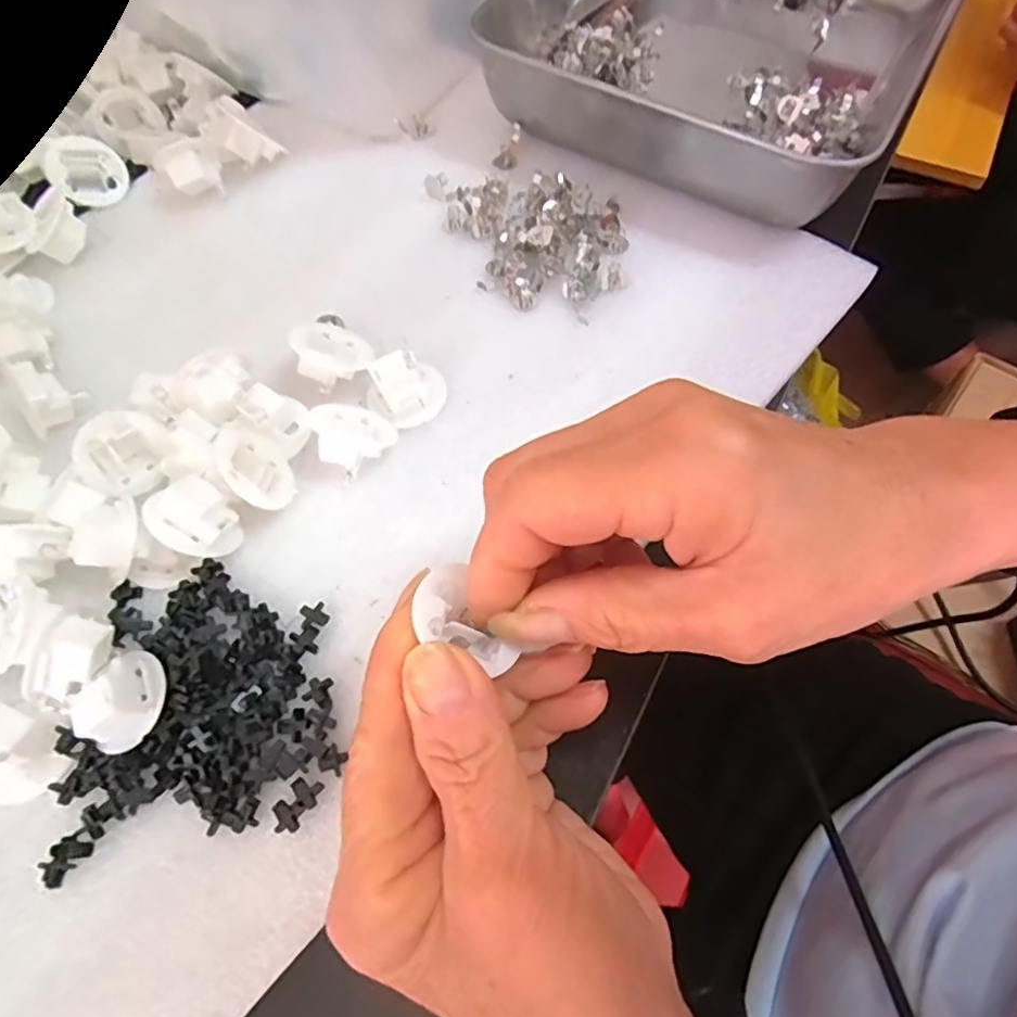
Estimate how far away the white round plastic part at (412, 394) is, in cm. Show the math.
Edges: (368, 391), (447, 391)
Actual size ~ 3.2 cm
Apparent size = 447 - 368 = 79 px
Focal length ~ 640 px
Distance = focal length * actual size / apparent size = 640 * 3.2 / 79 = 25.9 cm
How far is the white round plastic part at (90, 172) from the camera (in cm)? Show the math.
Edges: (40, 168), (127, 168)
Actual size ~ 4.3 cm
Apparent size = 127 - 40 = 87 px
Distance = focal length * actual size / apparent size = 640 * 4.3 / 87 = 31.6 cm
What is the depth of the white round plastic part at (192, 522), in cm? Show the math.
Edges: (141, 516), (239, 516)
Actual size ~ 3.5 cm
Apparent size = 239 - 141 = 98 px
Distance = focal length * actual size / apparent size = 640 * 3.5 / 98 = 22.9 cm
